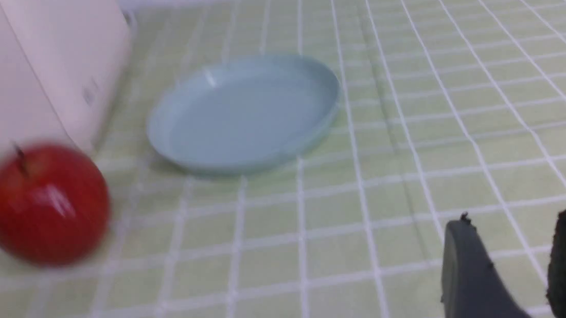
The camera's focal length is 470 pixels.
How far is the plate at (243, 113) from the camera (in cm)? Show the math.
True size ≈ 18.4 cm
Edge pixels: (149, 140), (339, 91)
Size in pixels = √((339 − 149)² + (140 − 91)²) = 196 px
Depth = focal length × true size / size in pixels = 470 × 18.4 / 196 = 44.1 cm
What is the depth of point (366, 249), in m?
0.311
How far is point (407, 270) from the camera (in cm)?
29.3
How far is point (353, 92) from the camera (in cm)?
47.6
